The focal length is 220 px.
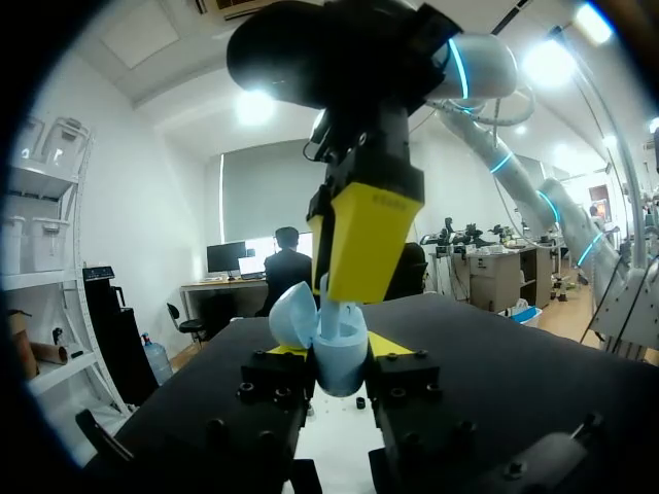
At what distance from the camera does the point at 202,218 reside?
8.117 feet

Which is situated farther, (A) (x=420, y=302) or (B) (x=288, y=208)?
(B) (x=288, y=208)

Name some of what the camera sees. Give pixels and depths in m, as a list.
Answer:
- open pale-blue earbud case [332,333]: 0.086 m

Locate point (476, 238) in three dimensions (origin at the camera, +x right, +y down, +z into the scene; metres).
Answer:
(1.345, -0.133, 1.826)

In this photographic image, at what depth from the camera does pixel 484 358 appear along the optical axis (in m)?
0.24

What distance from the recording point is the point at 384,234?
0.215ft

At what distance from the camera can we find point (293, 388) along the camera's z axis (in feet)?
0.22

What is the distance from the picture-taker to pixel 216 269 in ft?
7.43

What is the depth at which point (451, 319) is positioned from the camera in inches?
16.90

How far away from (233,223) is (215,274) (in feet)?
2.26

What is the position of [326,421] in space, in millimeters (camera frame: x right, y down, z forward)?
(-14, 184, 182)

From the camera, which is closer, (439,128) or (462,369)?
(462,369)

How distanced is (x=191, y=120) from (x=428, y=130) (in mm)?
3010

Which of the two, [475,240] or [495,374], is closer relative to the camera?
[495,374]

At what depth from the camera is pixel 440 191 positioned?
9.008 feet

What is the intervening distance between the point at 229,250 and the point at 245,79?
2.53 metres

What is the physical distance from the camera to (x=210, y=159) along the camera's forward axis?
99.62 inches

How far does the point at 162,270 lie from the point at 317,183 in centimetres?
208.9
